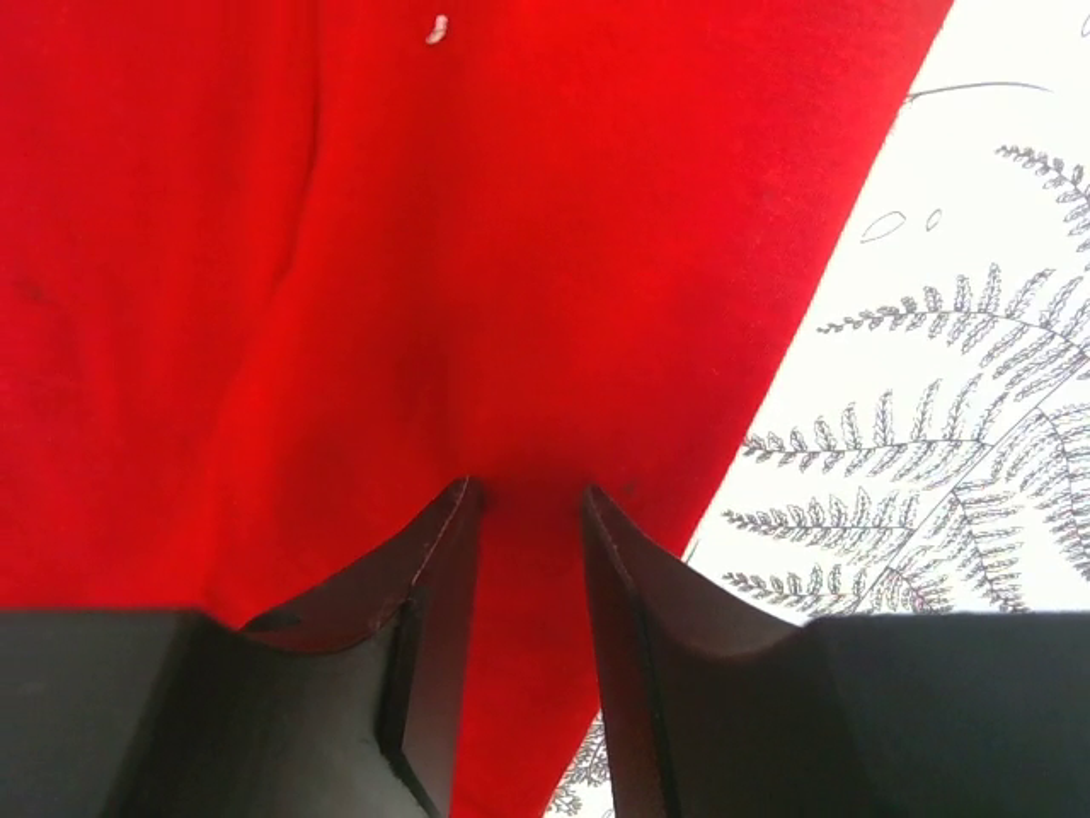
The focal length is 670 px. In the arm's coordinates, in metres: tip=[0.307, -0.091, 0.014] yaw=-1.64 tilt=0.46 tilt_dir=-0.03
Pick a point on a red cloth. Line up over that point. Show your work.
Red cloth: at (331, 264)
Where the gripper would land: (525, 495)
Offset right in the image ≈ -0.040 m
Offset up in the image ≈ 0.050 m
Image right, in the arm's axes = (cos(yaw), sin(yaw)) = (cos(-1.64), sin(-1.64)) = (-0.069, -0.998)
Image up, in the arm's axes = (-sin(yaw), cos(yaw)) = (0.998, -0.069)
Move = offset right * image right + offset up * image up = -0.040 * (-0.069, -0.998) + 0.050 * (0.998, -0.069) = (0.053, 0.036) m
Goal = tip + move = (0.307, -0.091) + (0.053, 0.036) = (0.360, -0.055) m
Length of the move = sqrt(0.053^2 + 0.036^2) = 0.064 m
Lined up to begin with (within 0.02 m)? 0.064 >= 0.02, so no
